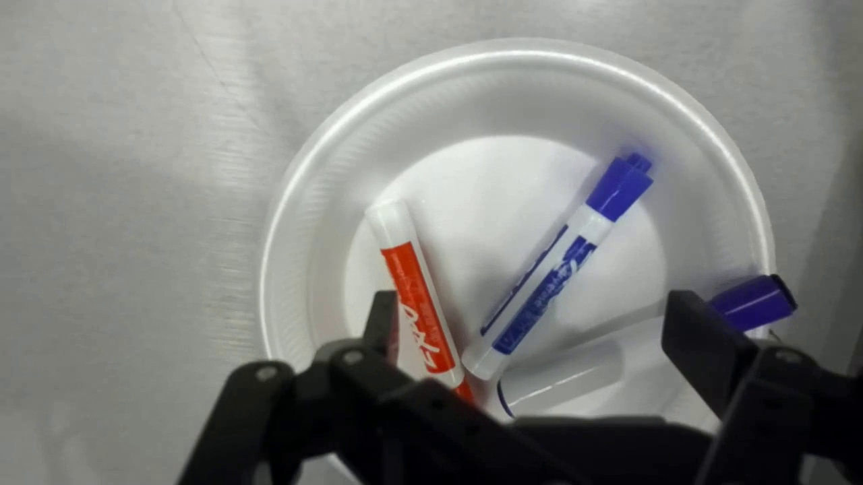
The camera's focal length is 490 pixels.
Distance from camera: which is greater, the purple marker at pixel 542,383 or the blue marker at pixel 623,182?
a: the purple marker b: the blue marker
a
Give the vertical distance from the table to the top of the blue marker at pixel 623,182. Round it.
1 inch
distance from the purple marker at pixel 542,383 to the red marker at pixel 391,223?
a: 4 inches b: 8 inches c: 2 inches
a
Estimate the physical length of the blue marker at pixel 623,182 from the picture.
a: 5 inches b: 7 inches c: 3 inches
a
